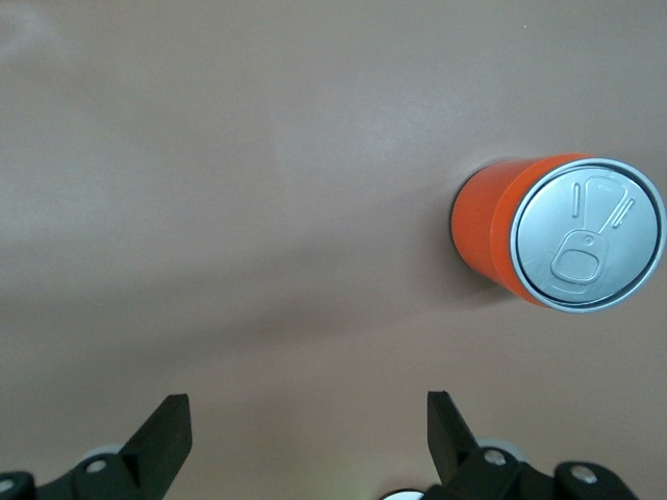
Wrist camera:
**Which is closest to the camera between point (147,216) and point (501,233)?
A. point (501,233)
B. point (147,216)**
A.

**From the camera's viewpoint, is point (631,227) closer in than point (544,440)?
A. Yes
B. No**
A.

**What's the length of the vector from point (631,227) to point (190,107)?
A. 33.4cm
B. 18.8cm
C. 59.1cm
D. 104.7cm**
C.

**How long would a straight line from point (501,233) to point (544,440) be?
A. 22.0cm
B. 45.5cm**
B.

